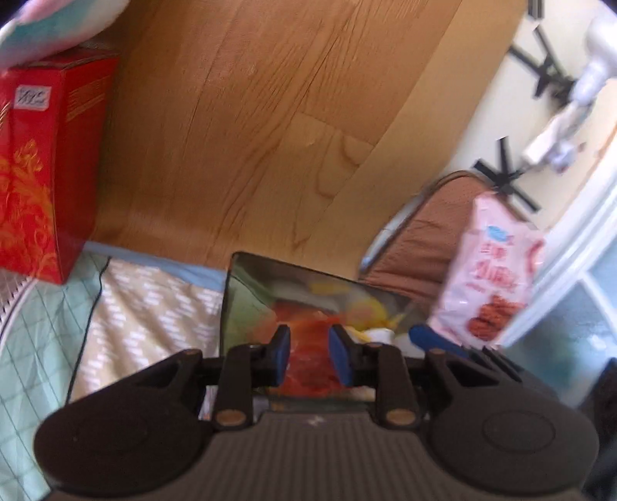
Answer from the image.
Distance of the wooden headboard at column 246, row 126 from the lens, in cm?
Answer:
It's 24.5 cm away.
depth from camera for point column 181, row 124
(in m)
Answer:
Point column 181, row 124 sits about 0.227 m away.
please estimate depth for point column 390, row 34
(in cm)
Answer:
Around 19.3 cm.
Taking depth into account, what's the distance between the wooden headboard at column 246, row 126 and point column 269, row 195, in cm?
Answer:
Straight line: 8.8 cm.
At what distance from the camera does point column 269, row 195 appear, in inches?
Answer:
Close to 12.3 in.
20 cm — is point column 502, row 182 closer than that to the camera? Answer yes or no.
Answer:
no
